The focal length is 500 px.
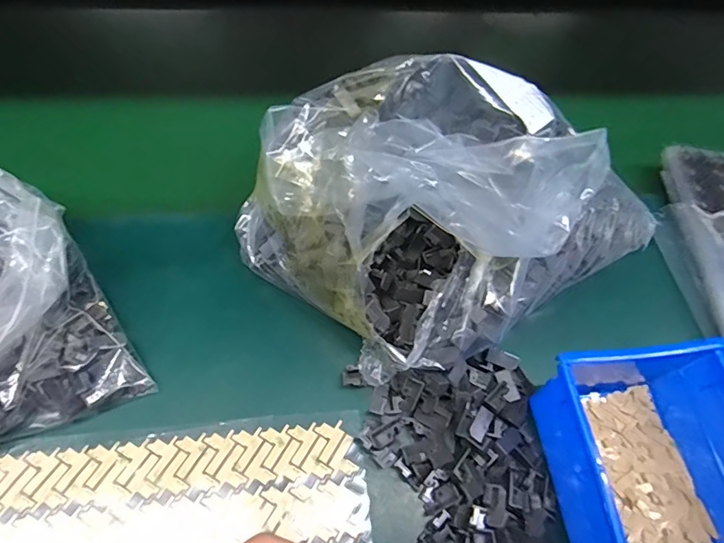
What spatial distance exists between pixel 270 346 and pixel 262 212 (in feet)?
0.30

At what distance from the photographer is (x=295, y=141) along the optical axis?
1.006 ft

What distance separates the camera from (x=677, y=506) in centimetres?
30.1

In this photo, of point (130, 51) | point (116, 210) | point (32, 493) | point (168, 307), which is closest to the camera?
point (32, 493)

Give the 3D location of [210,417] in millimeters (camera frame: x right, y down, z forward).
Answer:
(-95, 91, 311)

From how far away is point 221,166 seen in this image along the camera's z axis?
15.91 inches

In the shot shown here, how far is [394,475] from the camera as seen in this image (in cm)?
30.4

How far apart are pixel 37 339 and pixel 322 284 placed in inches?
6.61

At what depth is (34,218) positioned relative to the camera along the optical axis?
272 mm

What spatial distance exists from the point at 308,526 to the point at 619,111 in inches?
17.88

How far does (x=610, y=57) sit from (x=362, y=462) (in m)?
0.47

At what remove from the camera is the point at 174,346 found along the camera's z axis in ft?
1.08

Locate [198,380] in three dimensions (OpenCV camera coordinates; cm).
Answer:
(-10.6, 7.0, 32.1)

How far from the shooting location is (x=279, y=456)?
301mm

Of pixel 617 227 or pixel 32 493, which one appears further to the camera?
pixel 617 227

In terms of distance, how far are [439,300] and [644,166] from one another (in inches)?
11.29

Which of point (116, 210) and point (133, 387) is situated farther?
point (116, 210)

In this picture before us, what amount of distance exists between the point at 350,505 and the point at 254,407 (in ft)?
0.27

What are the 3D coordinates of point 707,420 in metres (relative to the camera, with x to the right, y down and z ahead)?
(0.212, 0.091, 0.304)

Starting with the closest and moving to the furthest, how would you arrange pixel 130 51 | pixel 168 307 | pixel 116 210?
pixel 168 307, pixel 116 210, pixel 130 51

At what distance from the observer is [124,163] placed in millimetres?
408

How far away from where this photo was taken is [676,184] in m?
0.42

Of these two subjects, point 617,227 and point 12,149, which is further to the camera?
point 12,149
